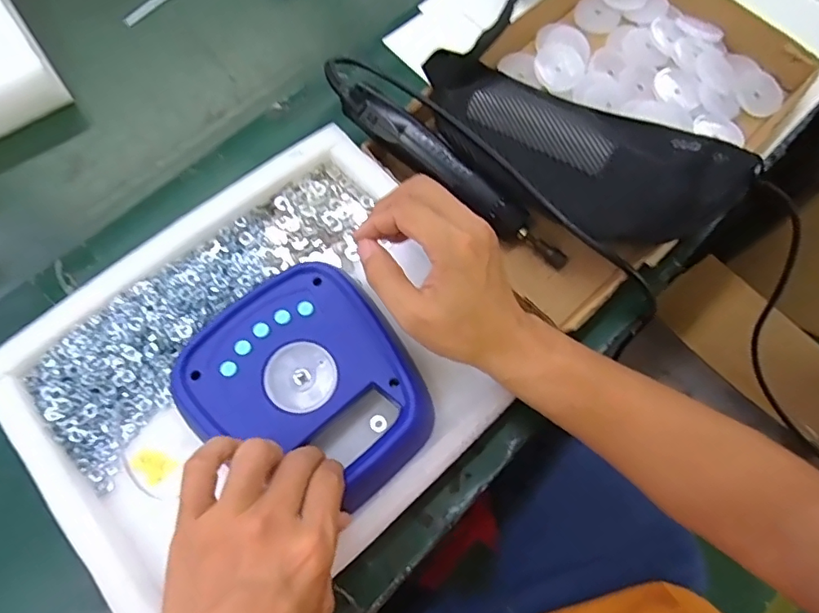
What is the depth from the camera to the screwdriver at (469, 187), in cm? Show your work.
Edges: (348, 91), (565, 264)
True size parallel to the image plane ≈ 25.4 cm
Apparent size = √((565 − 348)² + (264 − 91)²) = 278 px
Focal length ≈ 520 px
Distance from the camera = focal length × true size ÷ apparent size = 520 × 25.4 ÷ 278 = 47.5 cm
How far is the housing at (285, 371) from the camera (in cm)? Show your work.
Edges: (225, 309), (383, 485)
True size parallel to the image plane ≈ 17.8 cm
Apparent size = √((383 − 225)² + (485 − 309)²) = 237 px
Distance from the camera = focal length × true size ÷ apparent size = 520 × 17.8 ÷ 237 = 39.1 cm
